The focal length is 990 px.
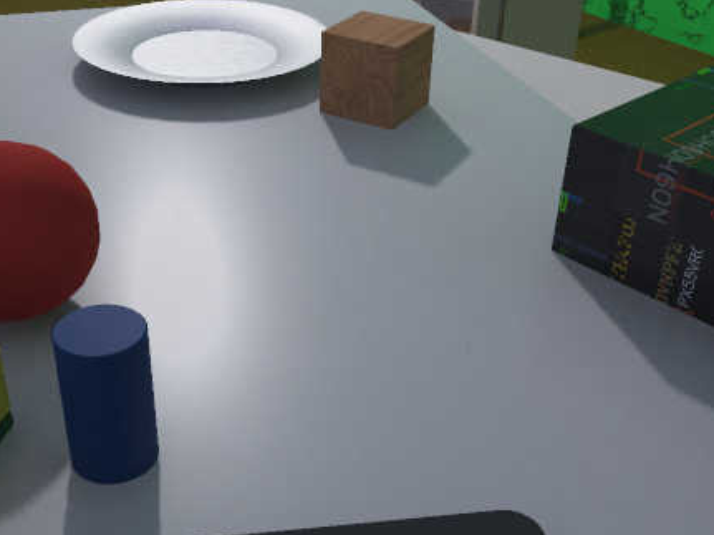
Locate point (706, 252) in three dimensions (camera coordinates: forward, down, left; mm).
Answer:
(395, -6, -138)

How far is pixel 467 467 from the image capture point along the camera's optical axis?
0.33 metres

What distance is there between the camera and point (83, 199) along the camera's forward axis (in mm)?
375

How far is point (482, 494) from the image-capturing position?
31.7cm

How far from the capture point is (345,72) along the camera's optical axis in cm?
56.2

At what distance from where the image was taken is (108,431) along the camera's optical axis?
0.30 meters

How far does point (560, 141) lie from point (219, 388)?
0.28m

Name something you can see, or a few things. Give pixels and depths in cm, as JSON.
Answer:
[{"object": "block", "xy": [376, 68], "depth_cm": 55.1}, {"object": "cylinder", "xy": [106, 393], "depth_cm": 29.4}, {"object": "plate", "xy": [201, 42], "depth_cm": 66.8}]

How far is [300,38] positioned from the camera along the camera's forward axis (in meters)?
0.66

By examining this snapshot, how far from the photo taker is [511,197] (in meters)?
0.50

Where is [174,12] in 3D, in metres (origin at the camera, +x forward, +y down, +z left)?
(0.696, -0.178, 0.127)

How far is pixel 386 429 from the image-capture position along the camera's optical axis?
342 millimetres

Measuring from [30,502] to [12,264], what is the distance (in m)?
0.09
